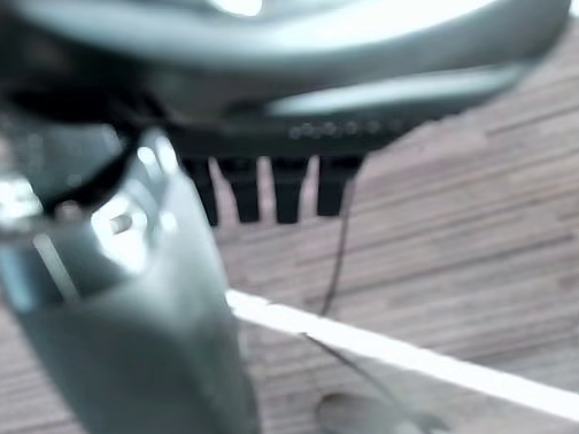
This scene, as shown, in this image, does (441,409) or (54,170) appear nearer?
(54,170)

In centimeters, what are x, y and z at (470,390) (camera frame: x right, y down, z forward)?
(28.6, 27.6, 55.0)

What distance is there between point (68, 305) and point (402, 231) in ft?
2.040

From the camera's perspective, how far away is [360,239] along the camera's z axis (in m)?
0.646

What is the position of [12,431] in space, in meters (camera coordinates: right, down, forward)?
(-0.570, 0.440, 0.689)

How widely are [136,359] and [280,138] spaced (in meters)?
0.062

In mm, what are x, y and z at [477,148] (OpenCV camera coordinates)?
(351, -128, 659)

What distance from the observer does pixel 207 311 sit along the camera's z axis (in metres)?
0.088

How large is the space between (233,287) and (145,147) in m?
0.619

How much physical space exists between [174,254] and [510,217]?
0.675m

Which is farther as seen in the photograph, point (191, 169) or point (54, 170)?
point (191, 169)

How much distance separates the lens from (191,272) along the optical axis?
83 mm

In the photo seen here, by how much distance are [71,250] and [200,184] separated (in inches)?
1.82

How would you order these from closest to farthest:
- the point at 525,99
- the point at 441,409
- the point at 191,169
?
the point at 191,169
the point at 441,409
the point at 525,99

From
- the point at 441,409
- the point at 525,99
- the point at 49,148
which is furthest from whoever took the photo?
the point at 525,99

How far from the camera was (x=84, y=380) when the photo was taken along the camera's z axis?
0.269 ft

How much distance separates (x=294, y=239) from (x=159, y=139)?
600 millimetres

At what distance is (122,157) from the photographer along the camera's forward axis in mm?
73

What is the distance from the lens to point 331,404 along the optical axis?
57.1 cm

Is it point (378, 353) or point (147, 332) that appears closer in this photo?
point (147, 332)

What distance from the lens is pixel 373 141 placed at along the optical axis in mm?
74

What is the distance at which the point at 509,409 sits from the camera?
1.753 ft

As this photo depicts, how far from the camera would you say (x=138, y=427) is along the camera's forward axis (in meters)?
0.093
